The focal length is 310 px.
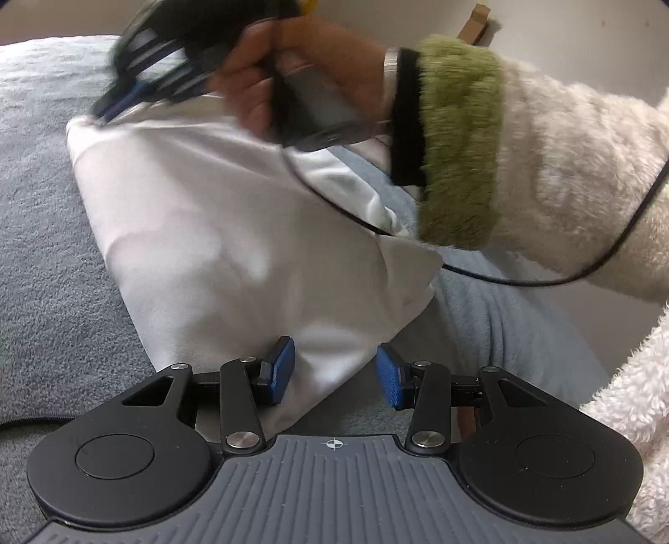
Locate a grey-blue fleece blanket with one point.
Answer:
(42, 209)

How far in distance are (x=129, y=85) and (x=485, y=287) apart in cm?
42.6

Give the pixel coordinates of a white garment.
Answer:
[234,234]

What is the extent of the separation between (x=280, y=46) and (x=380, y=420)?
0.204 metres

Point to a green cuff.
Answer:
[460, 142]

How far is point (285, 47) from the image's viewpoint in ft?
0.404

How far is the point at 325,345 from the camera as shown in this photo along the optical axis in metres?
0.156

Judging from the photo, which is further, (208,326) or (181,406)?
(208,326)

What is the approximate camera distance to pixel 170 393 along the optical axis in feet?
0.236

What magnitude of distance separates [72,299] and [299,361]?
0.388 ft

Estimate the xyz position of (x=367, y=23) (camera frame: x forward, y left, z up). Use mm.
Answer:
(1382, -190, 1451)

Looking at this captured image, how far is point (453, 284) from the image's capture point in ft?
1.073

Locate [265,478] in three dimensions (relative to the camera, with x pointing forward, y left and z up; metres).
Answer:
(0.048, 0.013, -0.038)

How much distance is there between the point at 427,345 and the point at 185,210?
194 mm

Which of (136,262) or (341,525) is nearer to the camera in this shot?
(341,525)

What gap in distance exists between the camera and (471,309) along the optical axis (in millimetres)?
311

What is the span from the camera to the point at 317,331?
0.517ft

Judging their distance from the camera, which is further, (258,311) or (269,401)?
(258,311)

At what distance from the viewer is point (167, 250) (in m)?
0.137

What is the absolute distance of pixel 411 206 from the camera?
0.433 m

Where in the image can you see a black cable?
(502, 278)
